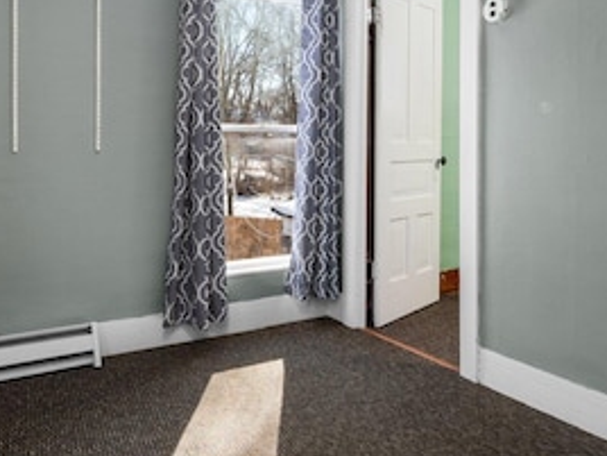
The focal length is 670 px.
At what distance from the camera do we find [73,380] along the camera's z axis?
3137 millimetres

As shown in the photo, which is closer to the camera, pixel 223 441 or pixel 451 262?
pixel 223 441

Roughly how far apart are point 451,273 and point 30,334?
2901 millimetres

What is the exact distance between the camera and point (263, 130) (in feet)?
13.0

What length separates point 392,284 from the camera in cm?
405

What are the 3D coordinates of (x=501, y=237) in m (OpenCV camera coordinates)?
(0.88, 0.03, 3.01)

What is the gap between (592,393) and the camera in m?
2.72

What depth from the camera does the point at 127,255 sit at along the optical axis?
3.42 meters

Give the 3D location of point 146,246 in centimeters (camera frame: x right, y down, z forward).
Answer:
(-81, 8, 347)

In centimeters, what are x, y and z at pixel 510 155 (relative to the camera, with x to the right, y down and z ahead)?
(91, -33, 292)

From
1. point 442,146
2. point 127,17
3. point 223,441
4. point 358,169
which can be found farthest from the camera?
point 442,146

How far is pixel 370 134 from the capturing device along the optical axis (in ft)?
12.6

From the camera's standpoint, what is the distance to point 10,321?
314 centimetres

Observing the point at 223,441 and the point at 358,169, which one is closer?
the point at 223,441

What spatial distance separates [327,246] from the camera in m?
3.90

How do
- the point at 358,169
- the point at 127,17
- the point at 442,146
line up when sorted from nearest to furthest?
the point at 127,17 < the point at 358,169 < the point at 442,146

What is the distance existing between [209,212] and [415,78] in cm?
157

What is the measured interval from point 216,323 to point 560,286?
176 cm

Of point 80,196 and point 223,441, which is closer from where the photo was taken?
point 223,441

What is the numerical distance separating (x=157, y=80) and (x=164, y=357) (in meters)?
1.39

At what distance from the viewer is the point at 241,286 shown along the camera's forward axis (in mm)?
3857

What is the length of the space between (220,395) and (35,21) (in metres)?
1.89

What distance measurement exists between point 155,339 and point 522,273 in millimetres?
1841
